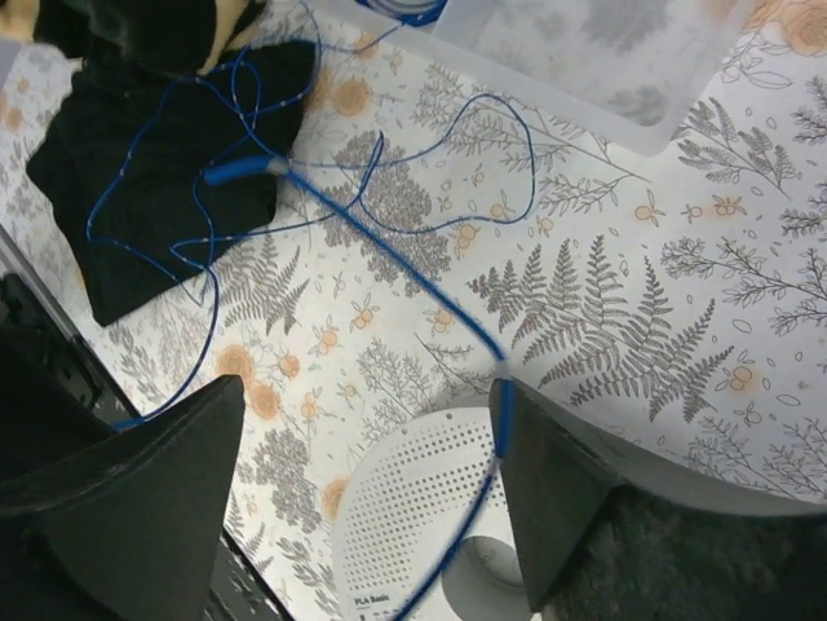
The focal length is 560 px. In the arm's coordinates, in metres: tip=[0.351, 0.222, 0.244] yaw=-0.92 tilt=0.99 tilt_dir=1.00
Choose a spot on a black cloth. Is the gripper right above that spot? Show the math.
Black cloth: pixel (149, 214)
Going straight down, the gripper lands at: (544, 353)
Gap right in the picture ≈ -0.326 m
Gap up in the picture ≈ 0.118 m
Picture right, in the arm's axes = (cos(yaw), sin(yaw)) = (cos(-0.92), sin(-0.92)) = (0.606, -0.796)
Picture up, in the arm's axes = (-sin(yaw), cos(yaw)) = (0.796, 0.606)
Move = gap right × picture right + gap up × picture up = -0.326 × (0.606, -0.796) + 0.118 × (0.796, 0.606) = (-0.104, 0.331) m
New position = tip + move = (0.351, 0.222) + (-0.104, 0.331) = (0.247, 0.553) m
Length of the move = √((-0.104)² + 0.331²) = 0.347 m
Lined up (within 0.02 m)? 0.347 ≥ 0.02, so no
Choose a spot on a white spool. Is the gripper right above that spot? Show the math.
White spool: pixel (415, 481)
Going straight down, the gripper lands at: (544, 353)
Gap right in the picture ≈ -0.063 m
Gap up in the picture ≈ -0.074 m
Picture right, in the arm's axes = (cos(yaw), sin(yaw)) = (cos(-0.92), sin(-0.92)) = (0.606, -0.796)
Picture up, in the arm's axes = (-sin(yaw), cos(yaw)) = (0.796, 0.606)
Move = gap right × picture right + gap up × picture up = -0.063 × (0.606, -0.796) + (-0.074) × (0.796, 0.606) = (-0.097, 0.005) m
New position = tip + move = (0.351, 0.222) + (-0.097, 0.005) = (0.254, 0.227) m
Length of the move = √((-0.097)² + 0.005²) = 0.097 m
Lined up (within 0.02 m)? 0.097 ≥ 0.02, so no
